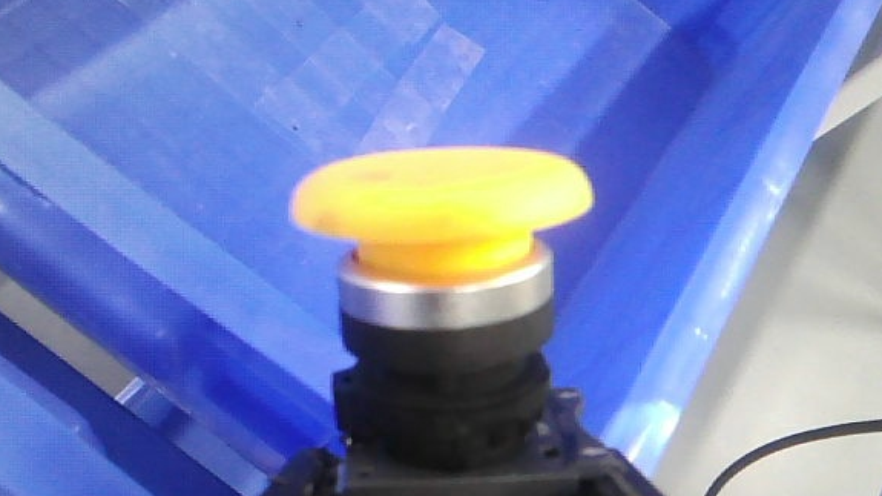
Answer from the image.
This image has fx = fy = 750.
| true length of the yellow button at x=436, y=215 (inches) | 1.5 |
